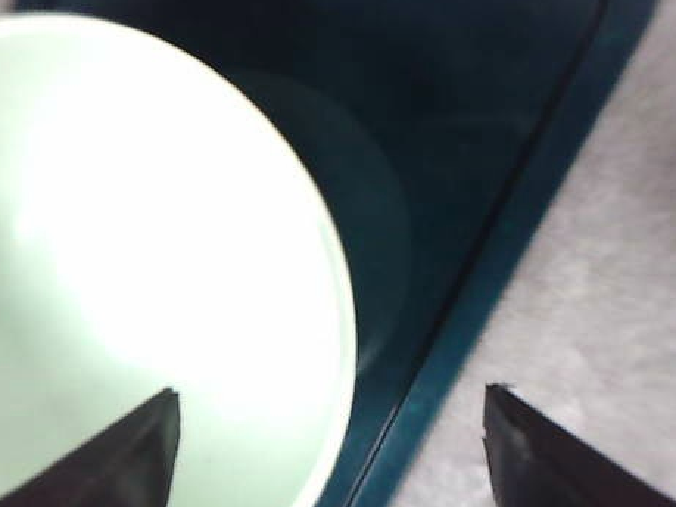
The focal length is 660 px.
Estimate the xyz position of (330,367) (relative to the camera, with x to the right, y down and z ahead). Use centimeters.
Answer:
(-0.2, 2.4, 13.9)

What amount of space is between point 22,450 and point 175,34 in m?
0.12

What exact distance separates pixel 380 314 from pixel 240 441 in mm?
52

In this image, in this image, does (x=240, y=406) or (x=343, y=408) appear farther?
(x=240, y=406)

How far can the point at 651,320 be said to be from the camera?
7.11 inches

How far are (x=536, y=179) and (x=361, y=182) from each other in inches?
1.84

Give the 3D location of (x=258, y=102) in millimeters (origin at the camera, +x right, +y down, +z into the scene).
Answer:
(-23, -43, 188)

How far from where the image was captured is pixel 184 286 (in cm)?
19.1

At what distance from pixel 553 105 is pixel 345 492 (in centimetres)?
12.5

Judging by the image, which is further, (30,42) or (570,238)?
(570,238)

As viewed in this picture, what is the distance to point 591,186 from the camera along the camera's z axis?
0.18 m

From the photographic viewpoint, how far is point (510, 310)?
187 millimetres

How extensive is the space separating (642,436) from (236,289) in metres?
0.12

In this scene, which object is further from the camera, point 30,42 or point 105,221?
point 105,221

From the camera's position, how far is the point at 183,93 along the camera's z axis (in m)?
0.13

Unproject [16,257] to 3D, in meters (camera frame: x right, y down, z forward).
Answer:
(-0.090, 0.001, 0.186)

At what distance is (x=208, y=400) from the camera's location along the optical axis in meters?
0.19

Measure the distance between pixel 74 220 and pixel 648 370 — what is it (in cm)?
16.3

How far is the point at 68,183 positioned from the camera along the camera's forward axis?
0.18 m

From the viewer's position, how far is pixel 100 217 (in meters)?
0.19

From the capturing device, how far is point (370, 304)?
190 millimetres
